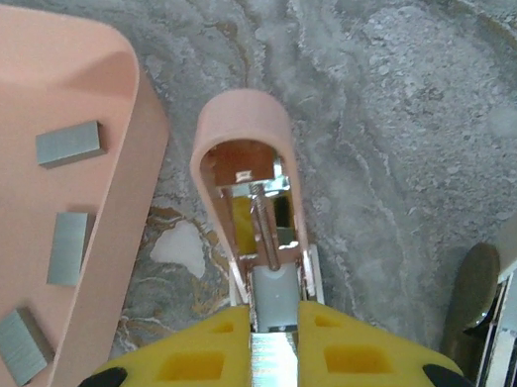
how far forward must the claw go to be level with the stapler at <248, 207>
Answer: 0.6 inches
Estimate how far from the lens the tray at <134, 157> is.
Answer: 4.5 inches
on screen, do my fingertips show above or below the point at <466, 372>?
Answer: Above
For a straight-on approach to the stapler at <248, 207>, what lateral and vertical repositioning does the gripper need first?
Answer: Left: 0.3 inches and up: 0.9 inches
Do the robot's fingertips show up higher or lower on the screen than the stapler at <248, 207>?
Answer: Lower
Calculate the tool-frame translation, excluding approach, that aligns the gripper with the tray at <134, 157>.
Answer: Left: 1.6 inches and up: 1.1 inches
